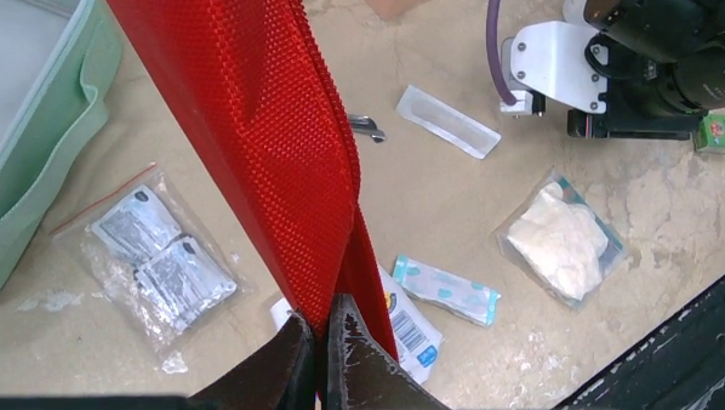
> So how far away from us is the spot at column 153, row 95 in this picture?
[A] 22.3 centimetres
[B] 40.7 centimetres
B
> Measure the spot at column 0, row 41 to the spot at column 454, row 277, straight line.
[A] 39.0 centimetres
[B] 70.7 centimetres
A
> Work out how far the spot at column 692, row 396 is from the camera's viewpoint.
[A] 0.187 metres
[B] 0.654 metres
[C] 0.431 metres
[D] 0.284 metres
C
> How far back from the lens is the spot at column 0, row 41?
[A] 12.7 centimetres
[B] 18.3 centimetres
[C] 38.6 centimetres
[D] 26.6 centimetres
C
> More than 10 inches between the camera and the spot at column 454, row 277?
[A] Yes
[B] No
A
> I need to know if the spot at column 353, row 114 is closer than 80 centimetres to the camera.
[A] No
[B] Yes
B
